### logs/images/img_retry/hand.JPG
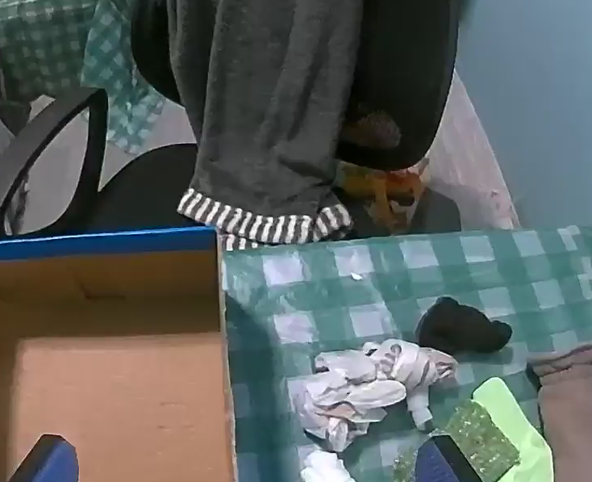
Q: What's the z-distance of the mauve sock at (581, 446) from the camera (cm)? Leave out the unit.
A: 36.8
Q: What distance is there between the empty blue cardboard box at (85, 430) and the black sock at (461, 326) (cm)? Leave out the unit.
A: 34.3
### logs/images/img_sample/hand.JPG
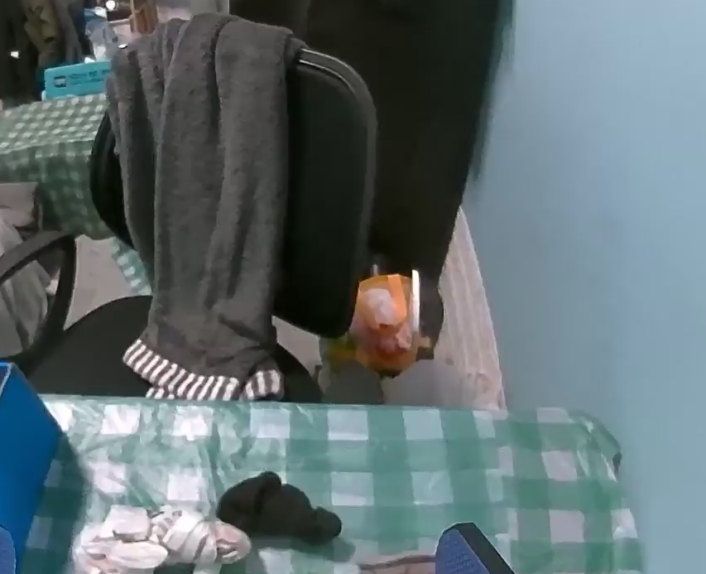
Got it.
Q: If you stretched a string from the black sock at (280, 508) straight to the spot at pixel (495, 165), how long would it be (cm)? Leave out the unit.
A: 80.2
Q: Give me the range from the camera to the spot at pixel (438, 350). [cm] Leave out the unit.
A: 127.9
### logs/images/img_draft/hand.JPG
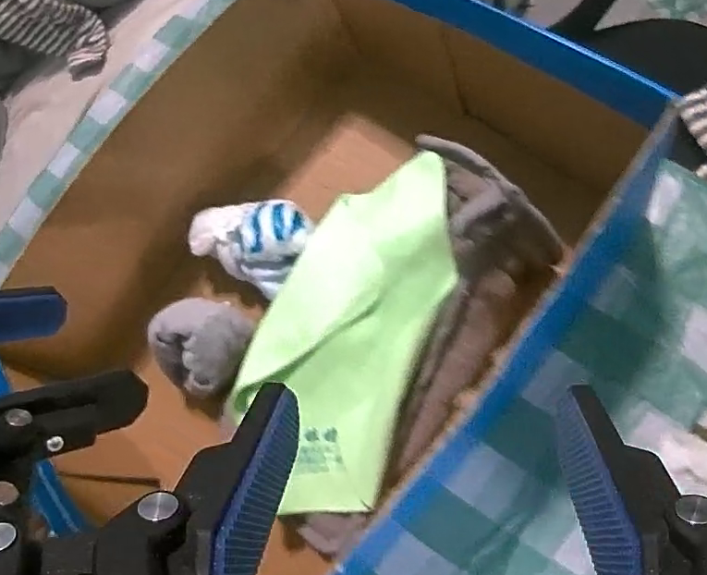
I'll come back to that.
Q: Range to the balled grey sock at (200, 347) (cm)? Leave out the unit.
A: 29.2
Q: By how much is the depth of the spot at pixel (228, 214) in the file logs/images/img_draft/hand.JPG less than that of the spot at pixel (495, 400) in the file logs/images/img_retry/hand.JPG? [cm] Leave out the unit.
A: 10.4
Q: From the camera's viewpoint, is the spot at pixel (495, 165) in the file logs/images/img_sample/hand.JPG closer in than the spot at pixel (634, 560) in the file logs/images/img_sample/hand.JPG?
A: no
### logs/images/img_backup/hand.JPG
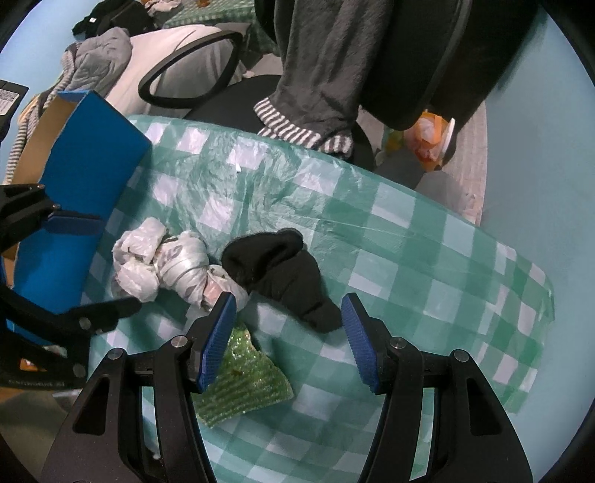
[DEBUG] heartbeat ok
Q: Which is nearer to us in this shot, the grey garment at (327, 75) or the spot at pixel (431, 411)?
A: spot at pixel (431, 411)
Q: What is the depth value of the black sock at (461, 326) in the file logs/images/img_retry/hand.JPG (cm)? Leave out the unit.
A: 42.2
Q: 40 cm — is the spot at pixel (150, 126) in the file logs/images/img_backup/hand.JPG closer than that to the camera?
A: yes
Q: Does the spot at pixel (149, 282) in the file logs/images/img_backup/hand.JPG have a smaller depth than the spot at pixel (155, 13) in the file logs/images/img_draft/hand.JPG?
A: yes
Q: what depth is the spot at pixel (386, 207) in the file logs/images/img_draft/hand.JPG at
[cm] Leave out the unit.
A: 27.6
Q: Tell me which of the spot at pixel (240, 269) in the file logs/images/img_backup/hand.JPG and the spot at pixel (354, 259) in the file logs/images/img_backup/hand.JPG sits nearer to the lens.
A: spot at pixel (240, 269) in the file logs/images/img_backup/hand.JPG
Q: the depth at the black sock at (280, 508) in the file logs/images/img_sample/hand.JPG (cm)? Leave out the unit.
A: 35.8
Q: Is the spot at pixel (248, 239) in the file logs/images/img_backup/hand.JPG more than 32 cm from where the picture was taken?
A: no
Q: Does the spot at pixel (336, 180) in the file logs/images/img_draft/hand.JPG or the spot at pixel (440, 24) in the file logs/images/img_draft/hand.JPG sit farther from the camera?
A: spot at pixel (336, 180) in the file logs/images/img_draft/hand.JPG
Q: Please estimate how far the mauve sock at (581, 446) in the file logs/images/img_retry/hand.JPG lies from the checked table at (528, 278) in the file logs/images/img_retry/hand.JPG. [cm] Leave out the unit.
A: 19.1
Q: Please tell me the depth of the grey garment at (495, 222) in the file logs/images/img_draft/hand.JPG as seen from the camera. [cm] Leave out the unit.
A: 24.5
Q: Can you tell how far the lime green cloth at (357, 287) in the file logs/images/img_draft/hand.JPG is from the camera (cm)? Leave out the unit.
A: 27.3
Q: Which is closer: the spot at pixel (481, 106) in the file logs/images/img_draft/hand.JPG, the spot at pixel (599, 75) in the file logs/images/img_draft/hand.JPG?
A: spot at pixel (599, 75) in the file logs/images/img_draft/hand.JPG
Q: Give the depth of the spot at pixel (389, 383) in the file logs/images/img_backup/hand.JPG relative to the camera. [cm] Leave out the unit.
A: 6.1
